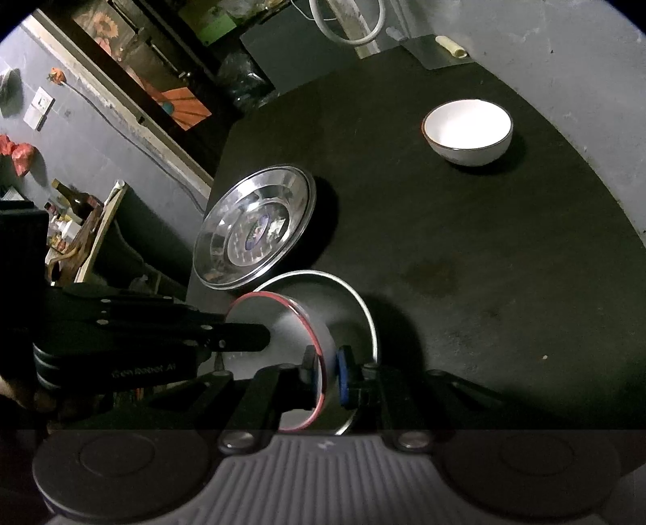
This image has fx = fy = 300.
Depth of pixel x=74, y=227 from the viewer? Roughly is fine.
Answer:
925 mm.
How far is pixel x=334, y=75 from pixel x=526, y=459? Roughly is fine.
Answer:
633 mm.
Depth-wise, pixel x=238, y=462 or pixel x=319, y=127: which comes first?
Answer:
Pixel x=238, y=462.
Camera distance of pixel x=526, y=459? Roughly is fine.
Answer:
41 mm.
